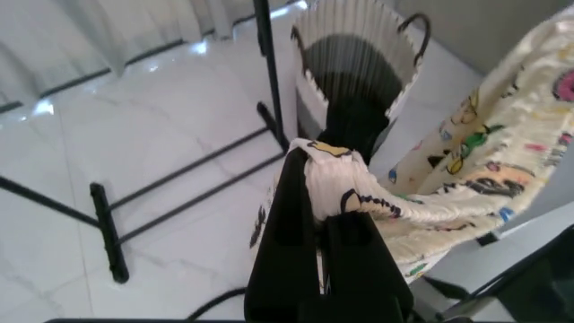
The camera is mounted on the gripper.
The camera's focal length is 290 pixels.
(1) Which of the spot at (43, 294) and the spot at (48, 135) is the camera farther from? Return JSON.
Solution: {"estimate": "spot at (48, 135)"}
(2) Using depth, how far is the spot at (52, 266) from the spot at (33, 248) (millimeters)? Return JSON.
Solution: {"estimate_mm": 116}
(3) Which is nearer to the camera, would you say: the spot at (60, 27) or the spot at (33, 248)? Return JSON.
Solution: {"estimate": "spot at (33, 248)"}
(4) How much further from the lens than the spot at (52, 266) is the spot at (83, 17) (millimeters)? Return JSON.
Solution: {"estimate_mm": 191}
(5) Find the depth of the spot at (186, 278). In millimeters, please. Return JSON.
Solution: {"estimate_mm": 944}
